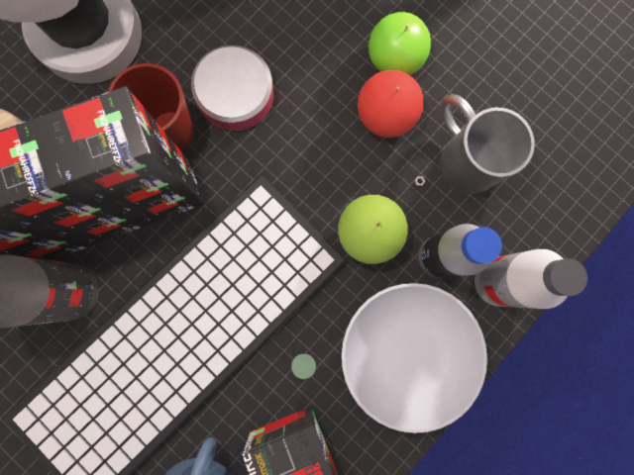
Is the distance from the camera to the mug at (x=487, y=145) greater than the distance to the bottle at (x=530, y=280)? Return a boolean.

true

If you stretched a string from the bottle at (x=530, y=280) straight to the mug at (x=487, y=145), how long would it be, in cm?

18.8 centimetres

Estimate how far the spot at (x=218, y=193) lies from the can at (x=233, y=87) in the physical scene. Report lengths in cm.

11.3 centimetres

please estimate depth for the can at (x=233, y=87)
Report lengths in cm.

51.0 centimetres

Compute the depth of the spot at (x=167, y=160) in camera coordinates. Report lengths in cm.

39.8 centimetres

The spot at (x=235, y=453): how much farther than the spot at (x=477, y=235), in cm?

9.8 centimetres

